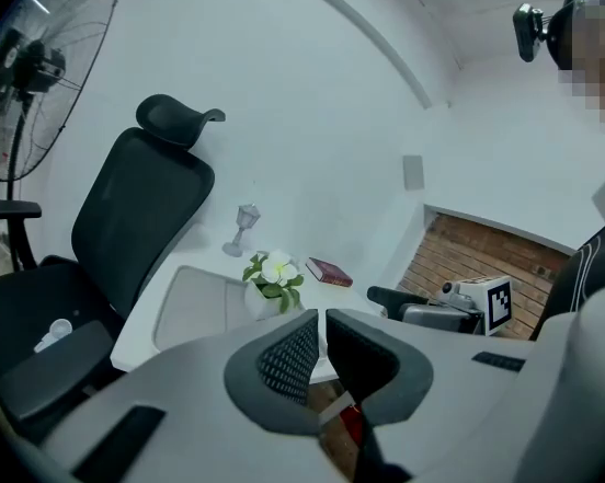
Q: Camera-to-pixel (x=413, y=148) range? (in m) Number only.
A: 0.847
Q: Which one's nearer, pixel (x=289, y=184) or pixel (x=308, y=265)?
A: pixel (x=289, y=184)
Q: Distance of pixel (x=402, y=207) from the lens? (in m) Number only.
A: 0.906
Q: How far is pixel (x=206, y=280) from me, looking through this camera? (in m) Number only.
A: 0.332
